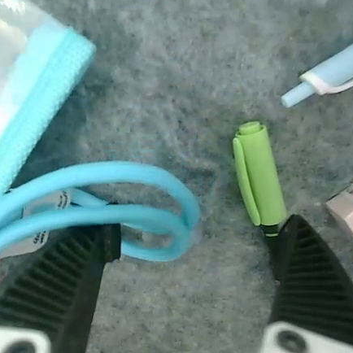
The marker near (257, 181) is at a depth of 138 mm.
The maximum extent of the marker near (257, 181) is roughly 47 mm.
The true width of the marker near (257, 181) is 15 mm.
